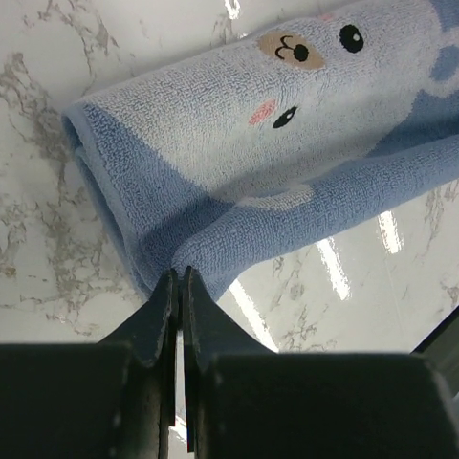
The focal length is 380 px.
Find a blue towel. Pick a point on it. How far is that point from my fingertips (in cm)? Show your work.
Where the fingertips would meet: pixel (181, 278), depth ~ 14.9 cm
Blue towel: pixel (252, 148), depth ~ 18.3 cm
Ahead = object depth - fingertip depth = 18.3 - 14.9 = 3.4 cm
Right of the fingertips ~ 3.5 cm
Down from the fingertips ~ -5.9 cm
Distance = sqrt(ahead**2 + right**2 + down**2) = sqrt(3.4**2 + 3.5**2 + (-5.9)**2) = 7.7 cm
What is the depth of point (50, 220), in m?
0.167
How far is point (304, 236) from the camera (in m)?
0.175
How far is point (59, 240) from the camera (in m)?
0.172
